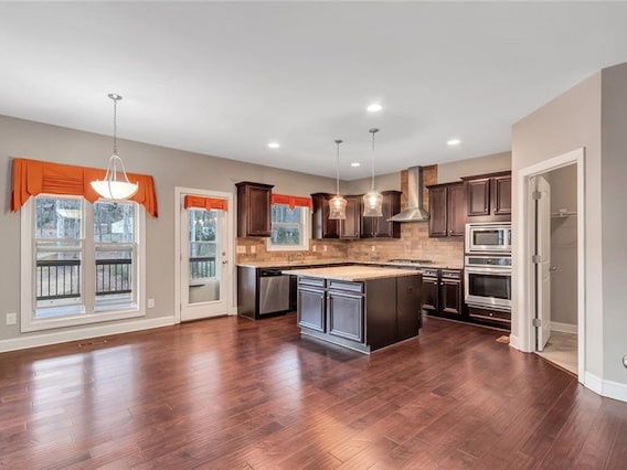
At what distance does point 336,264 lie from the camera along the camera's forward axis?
291 inches

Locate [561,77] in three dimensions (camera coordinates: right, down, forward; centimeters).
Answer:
(218, -138, 299)

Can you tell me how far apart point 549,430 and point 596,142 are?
7.67 ft

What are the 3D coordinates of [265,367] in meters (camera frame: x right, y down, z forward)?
(-0.49, 1.36, 3.49)

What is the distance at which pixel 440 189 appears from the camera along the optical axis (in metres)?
6.06

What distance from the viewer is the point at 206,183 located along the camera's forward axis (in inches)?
224

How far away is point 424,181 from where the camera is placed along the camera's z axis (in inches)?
258

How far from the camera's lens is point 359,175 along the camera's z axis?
299 inches

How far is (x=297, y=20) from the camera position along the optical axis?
2.23 meters

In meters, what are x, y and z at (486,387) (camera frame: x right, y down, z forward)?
(1.54, 1.36, 3.03)

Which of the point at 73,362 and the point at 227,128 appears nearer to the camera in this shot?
the point at 73,362

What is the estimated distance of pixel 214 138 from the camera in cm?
479

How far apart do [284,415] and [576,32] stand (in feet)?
11.2

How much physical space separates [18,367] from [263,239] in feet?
12.8

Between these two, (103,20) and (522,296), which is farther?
(522,296)

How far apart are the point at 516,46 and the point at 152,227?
16.0ft

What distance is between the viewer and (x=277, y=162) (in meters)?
6.31

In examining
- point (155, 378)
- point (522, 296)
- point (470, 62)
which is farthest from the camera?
point (522, 296)

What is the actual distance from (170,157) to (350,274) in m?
3.35

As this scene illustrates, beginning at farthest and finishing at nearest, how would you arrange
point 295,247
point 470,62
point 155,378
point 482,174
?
point 295,247 → point 482,174 → point 155,378 → point 470,62

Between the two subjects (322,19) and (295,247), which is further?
(295,247)

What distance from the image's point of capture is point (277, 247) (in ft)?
22.4

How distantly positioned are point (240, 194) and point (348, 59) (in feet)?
12.4
